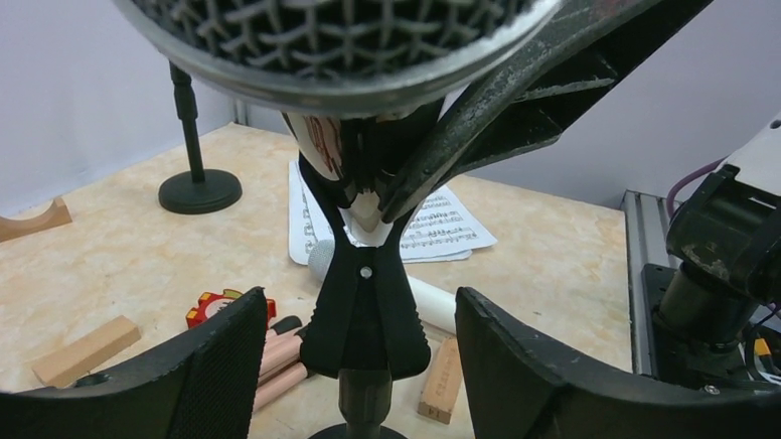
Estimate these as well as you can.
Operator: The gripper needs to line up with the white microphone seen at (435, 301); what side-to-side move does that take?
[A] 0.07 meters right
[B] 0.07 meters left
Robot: [A]
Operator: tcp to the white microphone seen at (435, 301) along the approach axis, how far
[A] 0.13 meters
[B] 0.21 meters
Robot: [A]
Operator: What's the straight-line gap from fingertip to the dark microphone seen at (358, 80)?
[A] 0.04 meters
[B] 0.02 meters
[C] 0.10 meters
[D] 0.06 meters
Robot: [C]
